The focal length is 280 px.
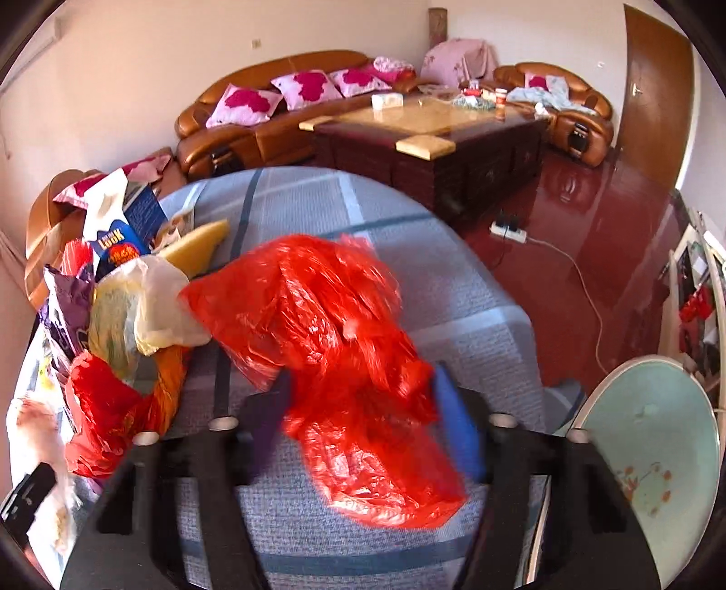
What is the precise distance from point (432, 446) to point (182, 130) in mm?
2471

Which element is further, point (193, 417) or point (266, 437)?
point (193, 417)

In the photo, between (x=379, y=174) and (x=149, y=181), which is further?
(x=149, y=181)

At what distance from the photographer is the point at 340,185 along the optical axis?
0.260m

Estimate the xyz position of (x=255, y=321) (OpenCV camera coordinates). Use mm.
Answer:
(-47, 10, 120)

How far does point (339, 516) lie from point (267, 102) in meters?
2.295

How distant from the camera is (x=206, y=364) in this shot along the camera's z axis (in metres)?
0.157

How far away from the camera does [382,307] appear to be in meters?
0.121

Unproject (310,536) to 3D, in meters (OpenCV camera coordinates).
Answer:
(-0.021, 0.102, 0.087)

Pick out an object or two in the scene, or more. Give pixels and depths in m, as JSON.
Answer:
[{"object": "crumpled translucent red plastic bag", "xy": [336, 327], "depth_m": 0.116}]

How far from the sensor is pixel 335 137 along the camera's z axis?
103.7cm

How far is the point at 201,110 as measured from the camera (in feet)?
5.142

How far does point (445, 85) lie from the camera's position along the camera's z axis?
2.396 m

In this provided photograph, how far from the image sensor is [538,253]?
101.0 cm

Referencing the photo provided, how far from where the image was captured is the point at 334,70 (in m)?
1.892

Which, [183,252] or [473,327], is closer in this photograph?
[473,327]

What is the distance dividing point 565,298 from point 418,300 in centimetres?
101.5

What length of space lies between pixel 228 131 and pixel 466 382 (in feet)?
6.264
